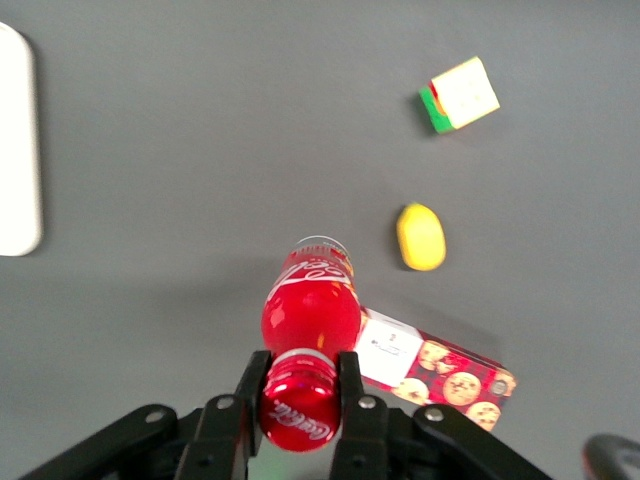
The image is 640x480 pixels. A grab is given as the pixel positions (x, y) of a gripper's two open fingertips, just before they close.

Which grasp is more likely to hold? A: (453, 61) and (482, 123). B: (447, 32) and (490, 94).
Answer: A

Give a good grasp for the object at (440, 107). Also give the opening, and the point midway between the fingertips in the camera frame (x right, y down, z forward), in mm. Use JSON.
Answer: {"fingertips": [[437, 67], [473, 128]], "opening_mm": 83, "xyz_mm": [154, -166, 448]}

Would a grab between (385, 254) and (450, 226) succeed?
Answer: Yes

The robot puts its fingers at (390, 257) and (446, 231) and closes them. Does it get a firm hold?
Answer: Yes

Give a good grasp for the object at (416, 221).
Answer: [[391, 242], [443, 229]]

